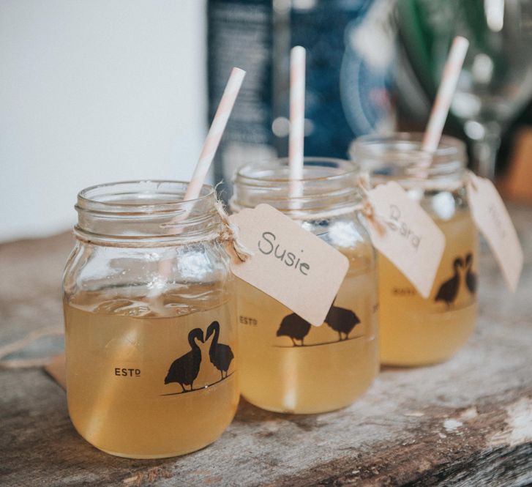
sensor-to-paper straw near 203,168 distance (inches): 22.4
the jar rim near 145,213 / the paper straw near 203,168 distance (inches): 1.6
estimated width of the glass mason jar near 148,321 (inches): 3.1
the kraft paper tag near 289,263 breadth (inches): 1.4
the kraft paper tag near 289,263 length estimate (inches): 2.5
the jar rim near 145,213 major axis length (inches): 2.6
